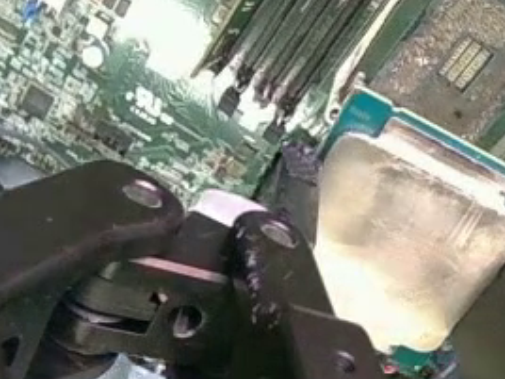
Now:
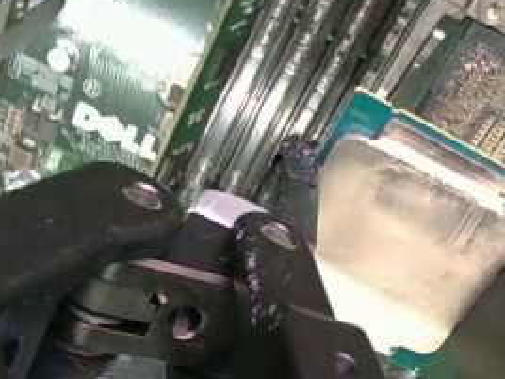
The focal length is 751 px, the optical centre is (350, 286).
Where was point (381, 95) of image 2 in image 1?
[387, 11]
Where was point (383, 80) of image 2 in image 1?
out of view
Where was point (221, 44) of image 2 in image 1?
out of view
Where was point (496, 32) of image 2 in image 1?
out of view
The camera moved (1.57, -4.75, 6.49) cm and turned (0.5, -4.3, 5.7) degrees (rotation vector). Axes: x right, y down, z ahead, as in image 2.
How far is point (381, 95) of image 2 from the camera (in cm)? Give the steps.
Same point in image 1: (387, 11)
Lens distortion: small
Corrected for the turn = (387, 11) rotated by (-0.5, 4.3, -5.7) degrees = (416, 12)
Disparity in y = 12 − 95 = -83 px
Pixels from centre = 12 − 286 = -274 px
Depth = (focal length × move down − pixels from centre × move ahead) ÷ disparity = (751 × (-4.75) − (-274) × 6.49) ÷ (-83) = (-3567.25 − (-1778.26)) ÷ (-83) = -1788.99 ÷ (-83) = 21.6 cm
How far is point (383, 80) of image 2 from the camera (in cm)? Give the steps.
Same point in image 1: out of view, so can't triangulate
Depth ≈ 21.1 cm
